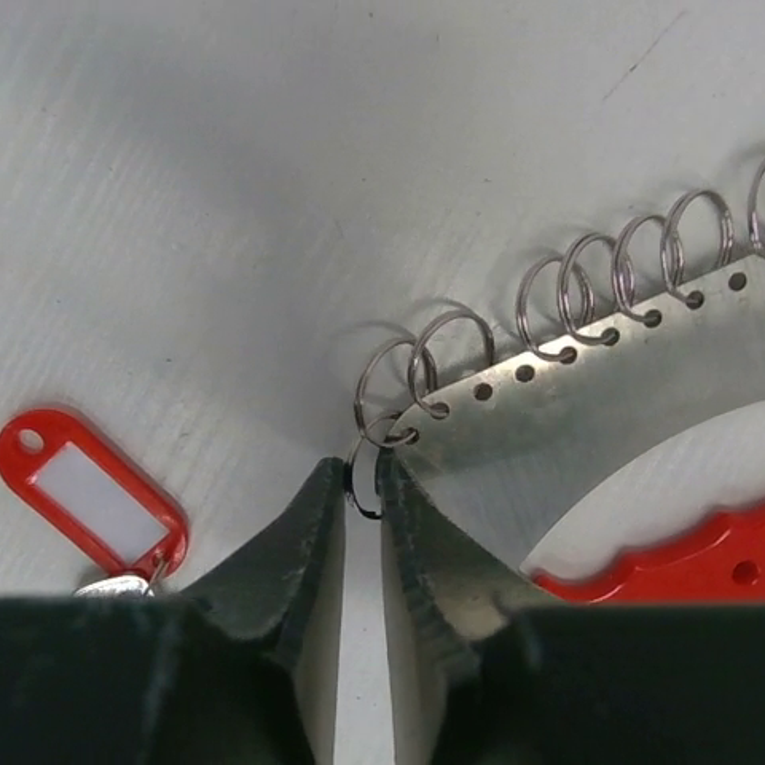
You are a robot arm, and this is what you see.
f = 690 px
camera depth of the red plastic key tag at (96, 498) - 6.1 in
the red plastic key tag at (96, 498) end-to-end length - 1.9 in
